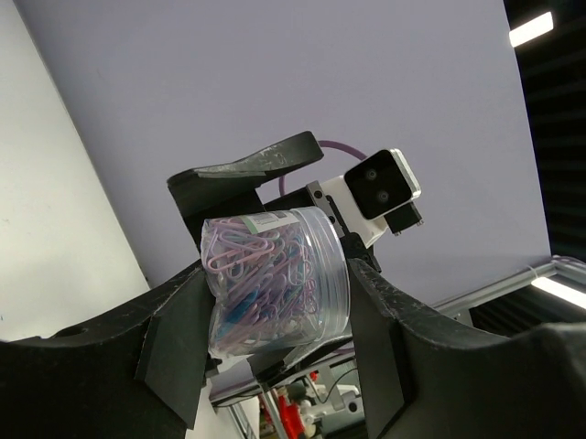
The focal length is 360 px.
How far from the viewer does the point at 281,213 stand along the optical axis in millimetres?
148

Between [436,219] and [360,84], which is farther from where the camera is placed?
[436,219]

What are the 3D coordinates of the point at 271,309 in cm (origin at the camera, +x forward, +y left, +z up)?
(12.6, 0.9, -3.0)

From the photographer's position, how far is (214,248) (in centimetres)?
13.1

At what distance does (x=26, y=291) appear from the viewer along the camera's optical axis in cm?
41.9

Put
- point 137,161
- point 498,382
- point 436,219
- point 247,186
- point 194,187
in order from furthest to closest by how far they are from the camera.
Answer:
1. point 436,219
2. point 137,161
3. point 247,186
4. point 194,187
5. point 498,382

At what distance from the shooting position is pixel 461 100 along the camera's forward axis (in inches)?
31.50

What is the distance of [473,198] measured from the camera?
84.1 cm

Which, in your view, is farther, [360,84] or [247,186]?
[360,84]

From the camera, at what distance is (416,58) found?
0.778 m

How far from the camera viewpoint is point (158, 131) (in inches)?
29.96

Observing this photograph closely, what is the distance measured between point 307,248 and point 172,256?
0.735m

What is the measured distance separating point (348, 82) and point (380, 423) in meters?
0.781

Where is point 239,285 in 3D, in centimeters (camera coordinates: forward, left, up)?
(12.6, 2.0, -2.1)

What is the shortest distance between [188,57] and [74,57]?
226mm

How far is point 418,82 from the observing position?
78.6 centimetres

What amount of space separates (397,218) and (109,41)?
744mm

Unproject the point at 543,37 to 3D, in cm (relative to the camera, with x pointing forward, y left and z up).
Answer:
(217.3, -151.8, 114.5)

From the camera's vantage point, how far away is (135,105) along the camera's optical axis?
0.748 meters

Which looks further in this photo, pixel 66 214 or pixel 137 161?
pixel 137 161

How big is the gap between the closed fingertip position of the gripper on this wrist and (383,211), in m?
0.134

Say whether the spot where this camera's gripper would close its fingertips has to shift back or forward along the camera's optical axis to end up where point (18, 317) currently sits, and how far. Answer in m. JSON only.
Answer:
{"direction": "forward", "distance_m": 0.245}

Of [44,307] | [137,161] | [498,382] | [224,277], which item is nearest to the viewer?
[498,382]

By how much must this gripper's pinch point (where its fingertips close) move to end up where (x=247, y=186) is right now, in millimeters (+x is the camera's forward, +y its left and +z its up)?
(61, 22, 39)

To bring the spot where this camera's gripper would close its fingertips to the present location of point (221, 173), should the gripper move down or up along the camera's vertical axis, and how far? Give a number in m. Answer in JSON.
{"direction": "up", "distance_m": 0.041}

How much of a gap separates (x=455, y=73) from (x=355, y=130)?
0.836ft

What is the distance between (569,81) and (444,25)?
6.326ft
